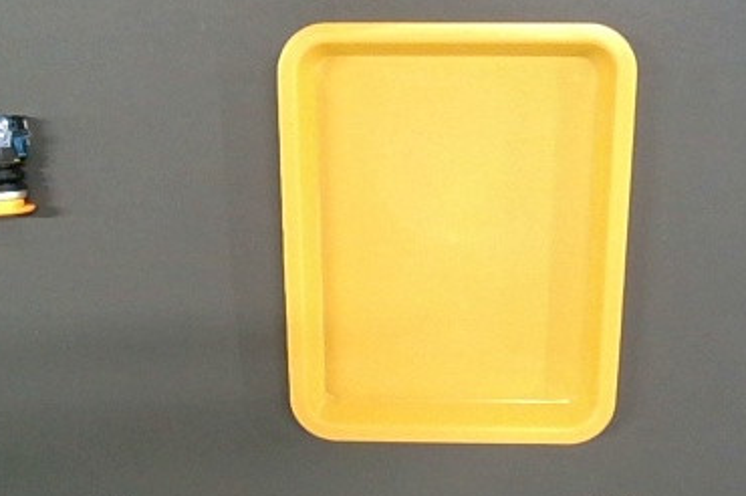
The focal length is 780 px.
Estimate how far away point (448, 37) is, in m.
0.575
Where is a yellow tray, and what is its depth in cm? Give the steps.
Location: (456, 168)
Edge pixels: (457, 25), (457, 440)
Span in pixels = 440 - 25 = 415 px
Physical span ≈ 33.2 cm
Depth = focal length * physical span / span in pixels = 780 * 33.2 / 415 = 62.4 cm
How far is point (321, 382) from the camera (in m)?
0.658
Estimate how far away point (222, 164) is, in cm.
62.8
